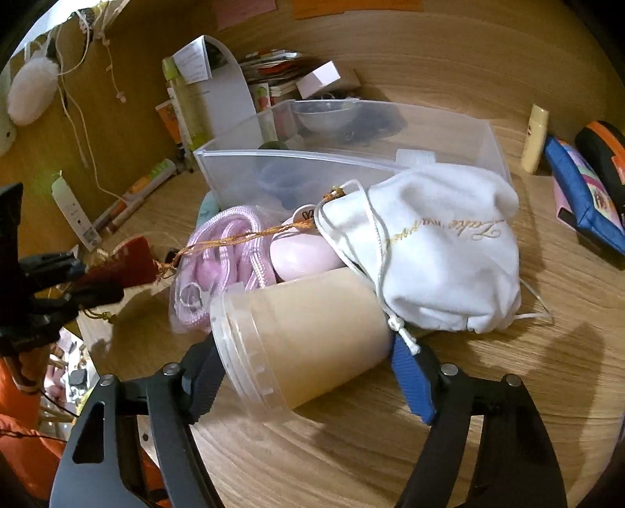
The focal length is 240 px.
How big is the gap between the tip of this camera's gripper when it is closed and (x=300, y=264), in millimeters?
36

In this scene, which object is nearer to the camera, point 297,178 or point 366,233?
point 366,233

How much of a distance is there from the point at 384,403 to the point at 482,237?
96 millimetres

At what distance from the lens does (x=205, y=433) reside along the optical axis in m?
0.108

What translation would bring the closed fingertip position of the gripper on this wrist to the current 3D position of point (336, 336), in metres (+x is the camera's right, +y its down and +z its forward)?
(0.010, -0.006, -0.038)

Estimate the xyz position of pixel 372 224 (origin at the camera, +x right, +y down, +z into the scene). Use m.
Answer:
(0.027, -0.015, 0.099)

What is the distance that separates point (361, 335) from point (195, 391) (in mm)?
68

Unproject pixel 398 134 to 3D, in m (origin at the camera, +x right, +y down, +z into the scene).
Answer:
(0.104, -0.145, 0.238)

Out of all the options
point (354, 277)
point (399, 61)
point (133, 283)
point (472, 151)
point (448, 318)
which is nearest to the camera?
point (448, 318)

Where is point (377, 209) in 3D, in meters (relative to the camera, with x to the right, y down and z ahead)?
(0.029, -0.021, 0.098)

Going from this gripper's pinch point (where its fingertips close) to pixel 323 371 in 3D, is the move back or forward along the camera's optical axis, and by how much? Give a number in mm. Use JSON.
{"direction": "back", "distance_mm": 41}

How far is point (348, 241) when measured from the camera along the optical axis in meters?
0.113

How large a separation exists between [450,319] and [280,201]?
0.159 metres

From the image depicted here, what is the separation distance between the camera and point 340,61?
0.290 metres

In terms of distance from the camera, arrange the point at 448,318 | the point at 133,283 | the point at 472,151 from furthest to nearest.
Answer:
the point at 472,151 > the point at 133,283 > the point at 448,318

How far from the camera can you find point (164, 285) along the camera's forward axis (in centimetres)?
19.6

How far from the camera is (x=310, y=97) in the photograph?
0.981 feet

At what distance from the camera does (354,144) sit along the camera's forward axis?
0.927ft

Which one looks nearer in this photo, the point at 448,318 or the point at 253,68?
the point at 448,318

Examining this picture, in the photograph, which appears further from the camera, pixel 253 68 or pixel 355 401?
pixel 253 68

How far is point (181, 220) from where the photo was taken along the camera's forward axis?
0.264 metres

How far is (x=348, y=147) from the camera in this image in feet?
0.953

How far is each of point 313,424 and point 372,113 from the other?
0.295 meters

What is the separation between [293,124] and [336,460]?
358 mm

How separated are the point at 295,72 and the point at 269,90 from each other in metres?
0.051

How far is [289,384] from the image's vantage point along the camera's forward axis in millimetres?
82

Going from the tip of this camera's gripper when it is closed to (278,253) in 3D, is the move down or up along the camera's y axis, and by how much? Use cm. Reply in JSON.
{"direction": "up", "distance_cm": 4.0}
